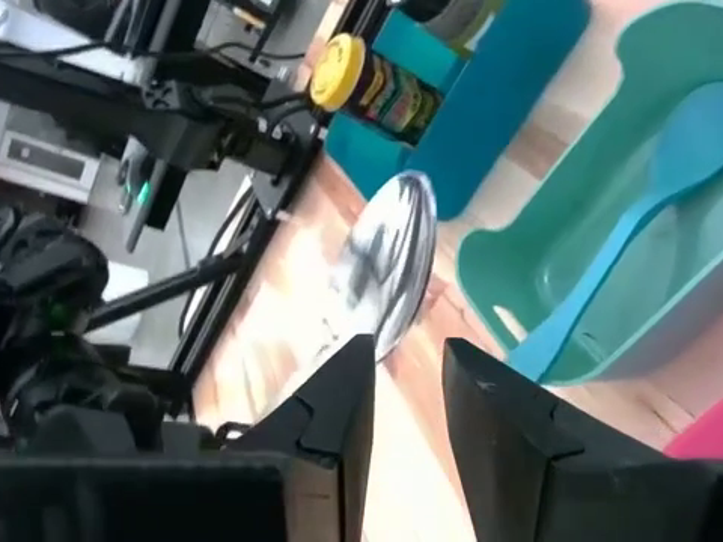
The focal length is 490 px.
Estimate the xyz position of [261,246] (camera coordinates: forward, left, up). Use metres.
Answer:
(0.609, 0.124, 0.031)

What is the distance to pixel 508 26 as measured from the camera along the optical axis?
0.280 meters

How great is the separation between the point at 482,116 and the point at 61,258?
0.272 metres

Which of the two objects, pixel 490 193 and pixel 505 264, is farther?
pixel 490 193

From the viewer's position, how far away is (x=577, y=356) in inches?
9.32

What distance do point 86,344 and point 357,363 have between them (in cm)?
26.5

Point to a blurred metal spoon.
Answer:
[390, 259]

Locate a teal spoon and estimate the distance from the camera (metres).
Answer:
(651,196), 0.217 metres

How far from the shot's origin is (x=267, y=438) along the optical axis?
6.2cm

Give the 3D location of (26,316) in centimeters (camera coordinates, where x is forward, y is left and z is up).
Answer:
(27.8, 19.1, -2.6)

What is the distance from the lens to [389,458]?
0.346m

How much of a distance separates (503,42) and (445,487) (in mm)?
269

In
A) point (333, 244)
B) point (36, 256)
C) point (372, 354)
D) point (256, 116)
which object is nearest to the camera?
point (372, 354)

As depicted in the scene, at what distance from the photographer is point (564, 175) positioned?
0.248m

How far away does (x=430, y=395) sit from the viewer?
1.085 feet

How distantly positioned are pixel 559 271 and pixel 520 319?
0.042 metres

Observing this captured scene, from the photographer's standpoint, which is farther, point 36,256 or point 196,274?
point 196,274

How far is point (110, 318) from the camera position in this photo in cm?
58.8

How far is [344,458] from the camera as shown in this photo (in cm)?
6.0
